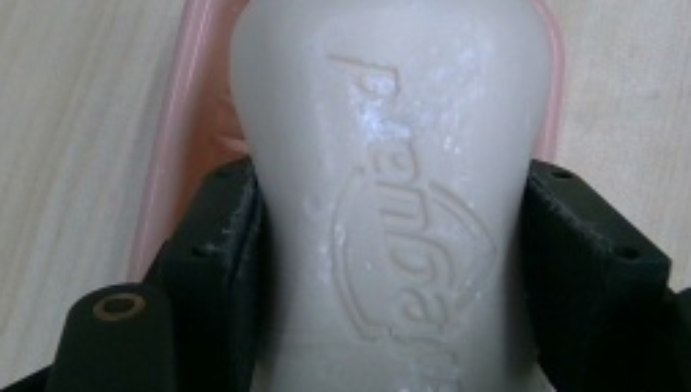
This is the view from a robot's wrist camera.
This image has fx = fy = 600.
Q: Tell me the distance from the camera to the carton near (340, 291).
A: The camera can't see the carton from here.
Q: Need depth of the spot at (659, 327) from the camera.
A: About 2.7 inches.
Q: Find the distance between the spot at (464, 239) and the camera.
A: Around 3.0 inches.
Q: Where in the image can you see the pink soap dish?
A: (196, 69)
